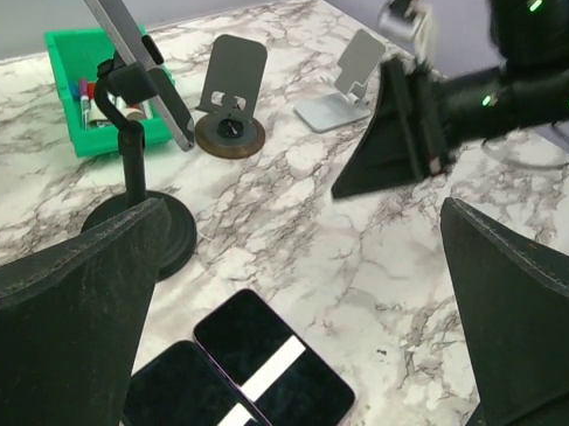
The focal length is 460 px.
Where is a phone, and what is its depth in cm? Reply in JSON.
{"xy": [293, 388], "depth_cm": 38.8}
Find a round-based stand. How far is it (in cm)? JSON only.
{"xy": [179, 245], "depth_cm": 46.1}
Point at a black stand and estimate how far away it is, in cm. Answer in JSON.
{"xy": [127, 82], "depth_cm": 30.2}
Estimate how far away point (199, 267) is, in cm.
46.2
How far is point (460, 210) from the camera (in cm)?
13.0
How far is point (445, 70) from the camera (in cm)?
89.7
